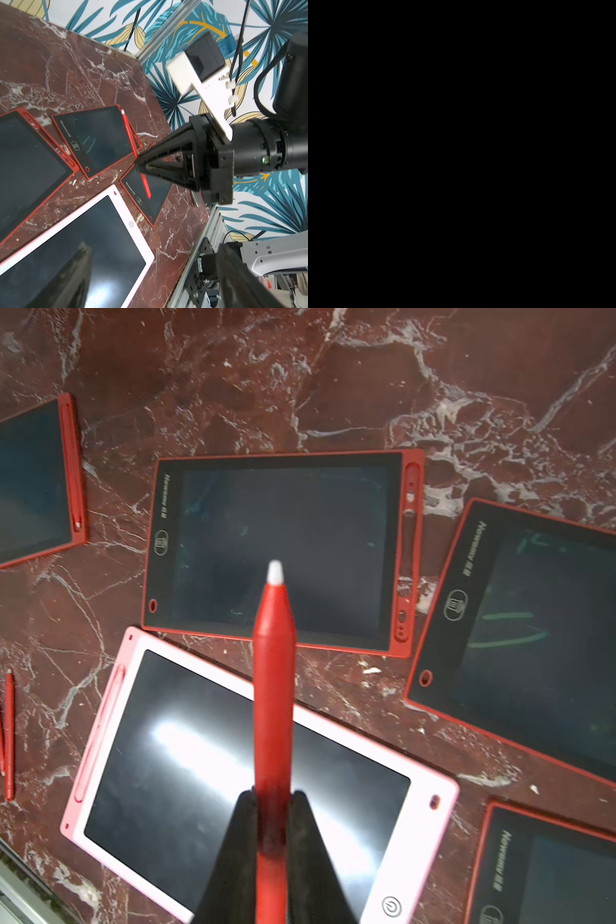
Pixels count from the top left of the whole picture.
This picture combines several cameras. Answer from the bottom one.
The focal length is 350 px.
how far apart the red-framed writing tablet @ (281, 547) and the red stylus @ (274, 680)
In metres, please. Just about 0.210m.
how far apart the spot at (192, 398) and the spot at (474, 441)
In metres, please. Just about 0.233m.
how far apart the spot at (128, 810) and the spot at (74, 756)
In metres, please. Just about 0.072m.
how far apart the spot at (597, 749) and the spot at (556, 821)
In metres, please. Just about 0.050m.
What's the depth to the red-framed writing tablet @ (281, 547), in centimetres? I'd say 27.6cm.
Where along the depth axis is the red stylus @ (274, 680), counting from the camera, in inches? Roughly 3.0in from the viewpoint.
